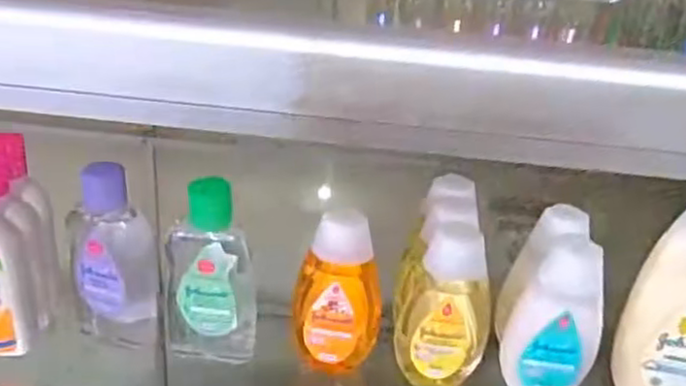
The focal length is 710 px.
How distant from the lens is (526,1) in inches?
20.45

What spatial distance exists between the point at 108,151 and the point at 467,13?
1.433ft

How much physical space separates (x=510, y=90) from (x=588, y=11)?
0.278m

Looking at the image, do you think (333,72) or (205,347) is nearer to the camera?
(333,72)

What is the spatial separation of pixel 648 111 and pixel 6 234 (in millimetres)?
370

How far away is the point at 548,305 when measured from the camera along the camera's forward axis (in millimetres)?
441

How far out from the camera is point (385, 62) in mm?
285

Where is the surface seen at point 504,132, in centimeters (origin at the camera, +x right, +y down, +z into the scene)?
(6.5, -2.5, 28.8)

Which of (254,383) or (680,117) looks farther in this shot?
(254,383)

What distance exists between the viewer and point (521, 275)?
47.2 cm

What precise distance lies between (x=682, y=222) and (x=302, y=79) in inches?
10.33

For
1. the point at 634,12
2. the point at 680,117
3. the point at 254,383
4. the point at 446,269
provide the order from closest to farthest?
the point at 680,117, the point at 446,269, the point at 634,12, the point at 254,383

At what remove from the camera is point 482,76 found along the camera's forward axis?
279 mm

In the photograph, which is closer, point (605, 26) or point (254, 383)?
point (605, 26)

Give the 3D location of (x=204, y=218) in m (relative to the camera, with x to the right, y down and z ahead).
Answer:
(-0.084, 0.016, 0.425)

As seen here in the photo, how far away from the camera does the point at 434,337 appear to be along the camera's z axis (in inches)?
17.59

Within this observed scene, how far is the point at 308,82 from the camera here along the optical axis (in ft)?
0.954

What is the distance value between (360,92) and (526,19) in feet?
0.919

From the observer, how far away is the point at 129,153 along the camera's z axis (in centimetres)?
78.5

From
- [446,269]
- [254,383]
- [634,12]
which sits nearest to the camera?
[446,269]

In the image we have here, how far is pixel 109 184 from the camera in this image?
0.441 m

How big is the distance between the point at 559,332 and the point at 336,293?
0.455 ft

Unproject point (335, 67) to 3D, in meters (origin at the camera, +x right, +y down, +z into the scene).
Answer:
(-0.003, -0.051, 0.288)
